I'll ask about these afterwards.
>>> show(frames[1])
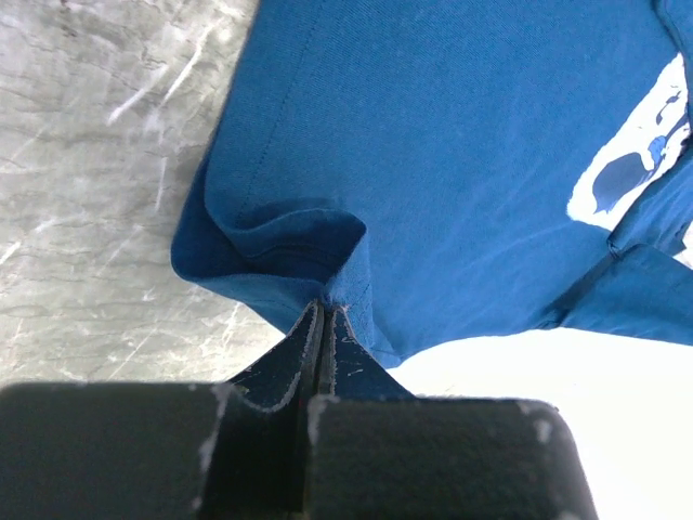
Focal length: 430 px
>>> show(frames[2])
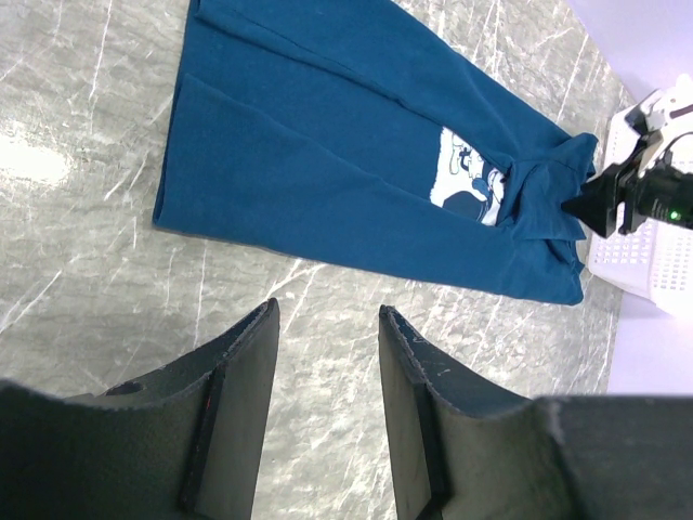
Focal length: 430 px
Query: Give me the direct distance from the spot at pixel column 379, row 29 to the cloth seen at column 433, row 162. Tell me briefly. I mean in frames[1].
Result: About 7.1 cm apart.
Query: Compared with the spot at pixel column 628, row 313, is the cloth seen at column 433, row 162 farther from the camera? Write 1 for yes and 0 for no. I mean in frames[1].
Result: 0
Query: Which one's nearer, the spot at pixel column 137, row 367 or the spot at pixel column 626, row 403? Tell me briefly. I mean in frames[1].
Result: The spot at pixel column 137, row 367, I think.
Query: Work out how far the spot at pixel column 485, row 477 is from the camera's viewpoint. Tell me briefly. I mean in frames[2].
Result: Depth: 4.8 cm.
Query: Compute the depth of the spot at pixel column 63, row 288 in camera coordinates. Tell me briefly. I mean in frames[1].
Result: About 14.9 cm.
